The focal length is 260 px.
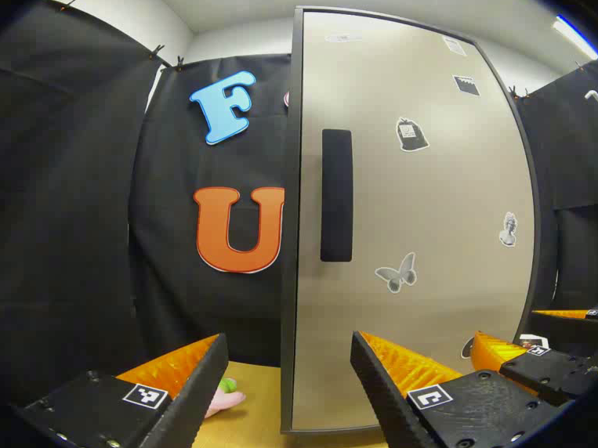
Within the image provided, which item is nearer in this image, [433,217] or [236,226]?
[433,217]

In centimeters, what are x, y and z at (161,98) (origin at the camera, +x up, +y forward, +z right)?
(56.9, 76.6, -54.5)

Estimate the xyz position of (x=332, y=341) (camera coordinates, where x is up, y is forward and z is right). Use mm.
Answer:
(-145, 244, 37)

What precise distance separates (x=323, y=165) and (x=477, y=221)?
204mm

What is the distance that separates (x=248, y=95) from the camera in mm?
781

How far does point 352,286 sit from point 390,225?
82mm

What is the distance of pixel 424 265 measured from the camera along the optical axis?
24.7 centimetres

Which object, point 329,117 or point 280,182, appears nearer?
point 329,117

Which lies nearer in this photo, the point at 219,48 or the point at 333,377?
the point at 333,377

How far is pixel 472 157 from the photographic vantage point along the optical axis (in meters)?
0.25

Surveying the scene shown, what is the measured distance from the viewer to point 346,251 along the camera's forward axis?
22.3cm

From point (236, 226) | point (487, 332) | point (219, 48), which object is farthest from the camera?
point (219, 48)

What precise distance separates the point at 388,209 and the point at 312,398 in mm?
275

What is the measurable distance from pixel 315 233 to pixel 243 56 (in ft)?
3.30

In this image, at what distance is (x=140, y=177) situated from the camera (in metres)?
0.72

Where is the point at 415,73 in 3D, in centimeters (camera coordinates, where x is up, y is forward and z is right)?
(24.3, 26.5, 16.5)

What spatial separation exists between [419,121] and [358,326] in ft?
0.92

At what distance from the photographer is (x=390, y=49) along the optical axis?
10.60 inches

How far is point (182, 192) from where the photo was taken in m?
0.73

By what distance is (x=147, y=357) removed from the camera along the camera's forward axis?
66.6cm

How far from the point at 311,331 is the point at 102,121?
0.88 m

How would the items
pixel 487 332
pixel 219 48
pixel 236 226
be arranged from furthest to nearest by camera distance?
pixel 219 48
pixel 236 226
pixel 487 332

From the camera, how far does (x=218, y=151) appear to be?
0.75 meters
